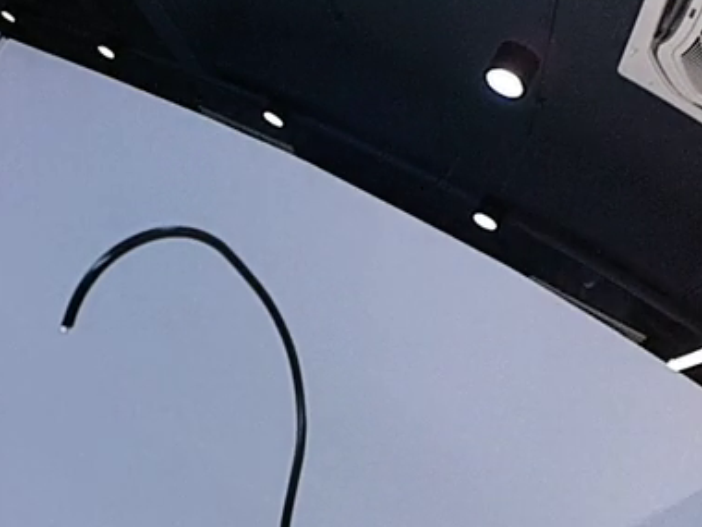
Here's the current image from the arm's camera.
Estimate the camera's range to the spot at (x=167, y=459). 650 mm
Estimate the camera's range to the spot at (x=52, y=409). 685 mm
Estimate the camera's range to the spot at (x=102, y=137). 786 mm
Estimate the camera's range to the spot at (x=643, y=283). 3143 mm
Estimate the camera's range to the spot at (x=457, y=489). 604 mm
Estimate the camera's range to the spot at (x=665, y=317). 3154 mm
